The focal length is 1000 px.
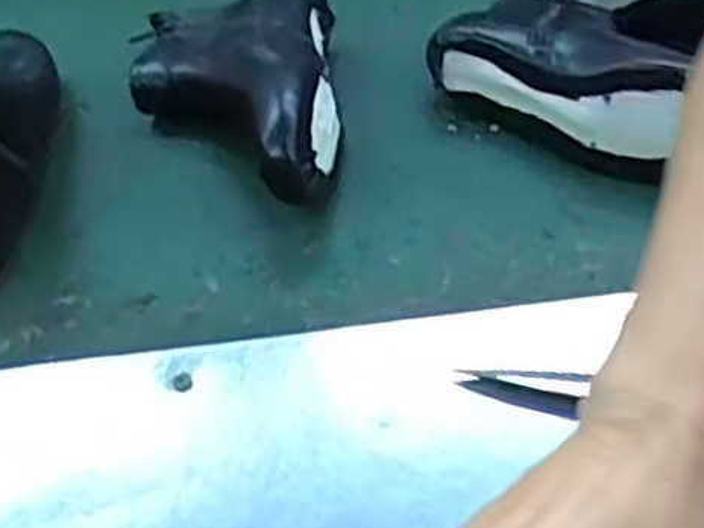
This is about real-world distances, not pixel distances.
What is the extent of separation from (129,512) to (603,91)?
397mm

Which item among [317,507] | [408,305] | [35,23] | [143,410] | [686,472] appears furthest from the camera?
[35,23]

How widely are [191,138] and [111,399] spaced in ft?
0.860

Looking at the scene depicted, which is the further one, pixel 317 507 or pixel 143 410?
pixel 143 410

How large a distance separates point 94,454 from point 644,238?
35.1 centimetres

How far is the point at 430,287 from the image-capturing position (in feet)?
2.059

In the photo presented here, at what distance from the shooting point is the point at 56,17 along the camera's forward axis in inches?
40.42

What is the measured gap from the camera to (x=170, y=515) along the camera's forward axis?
49.9 centimetres

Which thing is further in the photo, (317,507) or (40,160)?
(40,160)

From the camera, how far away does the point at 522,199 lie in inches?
26.42

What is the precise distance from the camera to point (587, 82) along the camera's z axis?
66.5cm

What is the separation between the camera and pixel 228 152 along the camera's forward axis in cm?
72.7

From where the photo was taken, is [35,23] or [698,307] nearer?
[698,307]

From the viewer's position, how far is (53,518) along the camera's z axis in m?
0.501

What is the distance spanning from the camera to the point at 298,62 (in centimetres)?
68.3

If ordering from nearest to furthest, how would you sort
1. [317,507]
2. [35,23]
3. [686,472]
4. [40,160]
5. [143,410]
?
[686,472]
[317,507]
[143,410]
[40,160]
[35,23]

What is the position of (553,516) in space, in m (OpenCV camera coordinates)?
(0.051, 0.064, 0.246)

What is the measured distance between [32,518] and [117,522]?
1.61 inches

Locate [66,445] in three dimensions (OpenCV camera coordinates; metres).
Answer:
(-0.145, 0.093, 0.527)

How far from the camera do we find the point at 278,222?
668mm

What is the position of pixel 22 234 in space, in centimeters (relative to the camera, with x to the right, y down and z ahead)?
(-21.0, -1.8, 67.0)

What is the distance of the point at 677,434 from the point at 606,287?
366 millimetres

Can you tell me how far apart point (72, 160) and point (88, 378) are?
0.228 m
